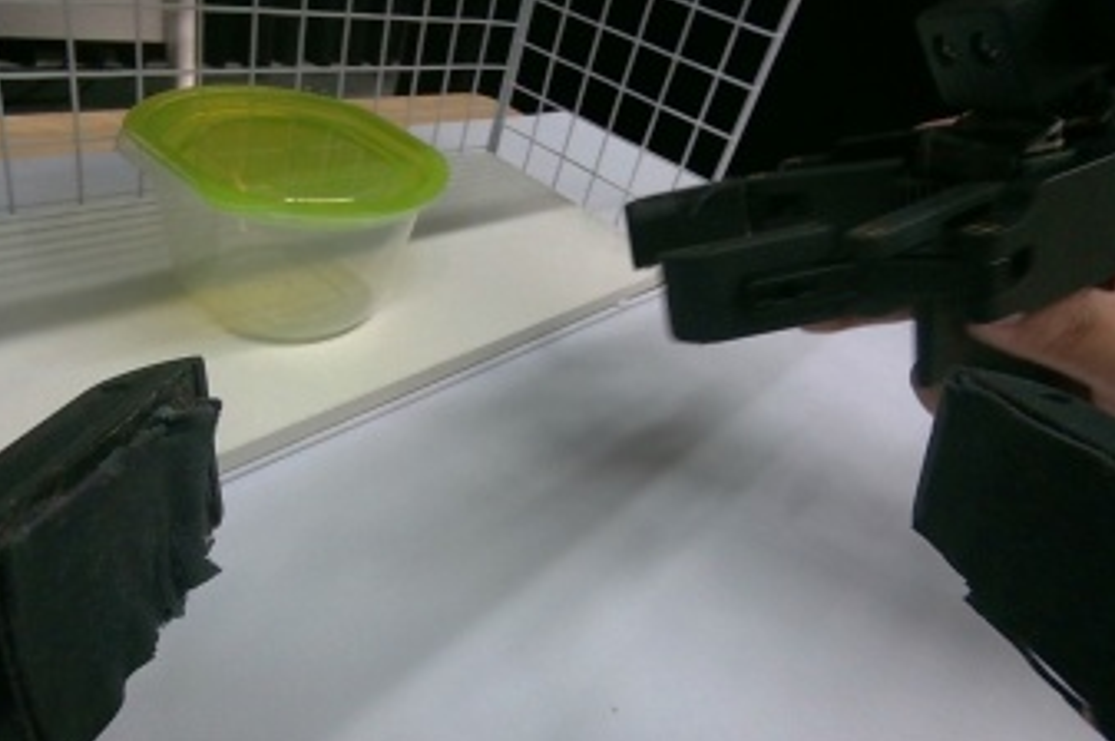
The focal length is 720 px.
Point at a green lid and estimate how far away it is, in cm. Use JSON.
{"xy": [286, 180], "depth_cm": 27.1}
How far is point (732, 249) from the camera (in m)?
0.176
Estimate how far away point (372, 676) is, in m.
0.187
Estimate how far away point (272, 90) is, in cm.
28.6
